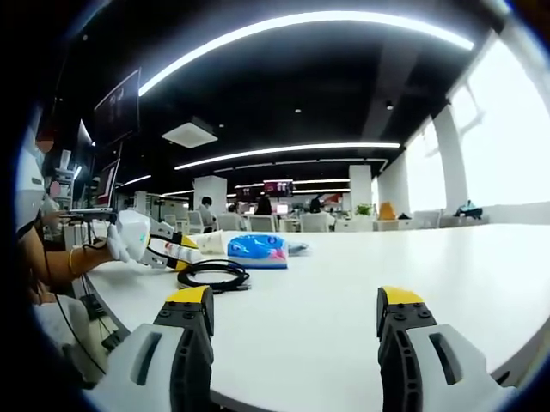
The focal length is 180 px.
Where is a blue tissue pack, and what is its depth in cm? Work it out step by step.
Pixel: (253, 251)
Edge pixels: (228, 251), (287, 251)
Apparent size = 287 - 228 = 59 px
Physical size: about 13.6 cm
Distance = focal length * physical size / apparent size = 180 * 13.6 / 59 = 41.5 cm
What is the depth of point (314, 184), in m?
5.234
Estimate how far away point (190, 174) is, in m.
4.954
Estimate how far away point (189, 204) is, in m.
4.874
